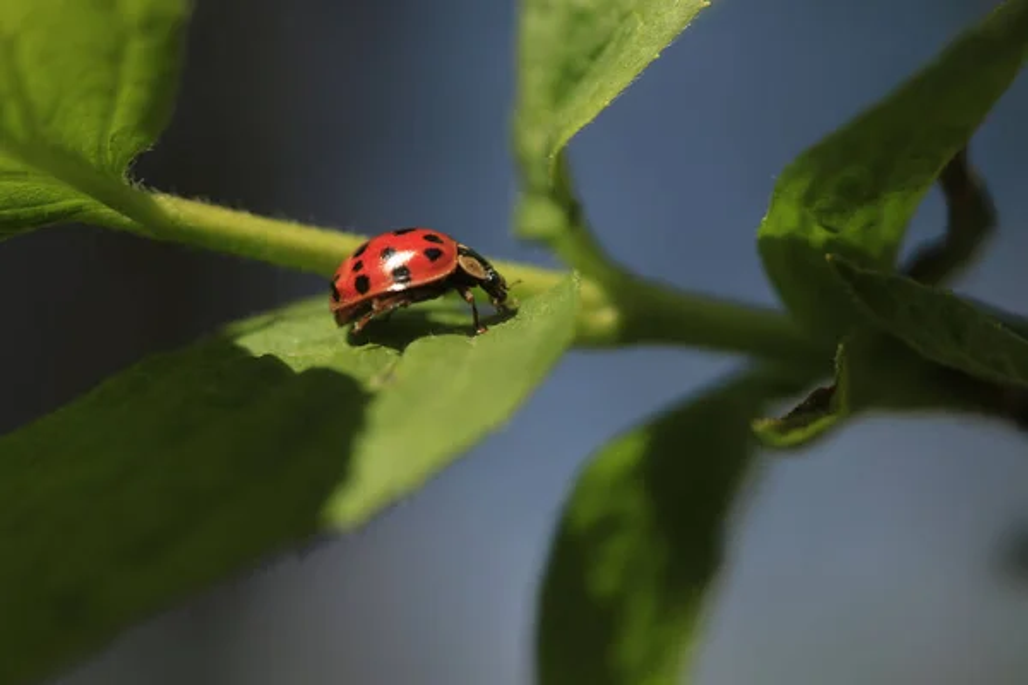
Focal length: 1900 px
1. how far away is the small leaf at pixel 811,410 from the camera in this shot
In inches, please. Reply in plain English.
From where the picture was taken, the small leaf at pixel 811,410 is about 2.6 in away.
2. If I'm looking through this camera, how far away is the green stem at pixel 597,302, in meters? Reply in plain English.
From where the picture was taken, the green stem at pixel 597,302 is about 0.077 m away.
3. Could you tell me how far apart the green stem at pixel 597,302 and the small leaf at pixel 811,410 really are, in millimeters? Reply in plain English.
The vector from the green stem at pixel 597,302 to the small leaf at pixel 811,410 has a length of 14 mm.
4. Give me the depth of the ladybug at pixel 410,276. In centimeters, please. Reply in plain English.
The camera is separated from the ladybug at pixel 410,276 by 7.8 cm.
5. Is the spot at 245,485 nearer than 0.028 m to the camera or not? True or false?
False
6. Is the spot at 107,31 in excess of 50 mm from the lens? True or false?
True
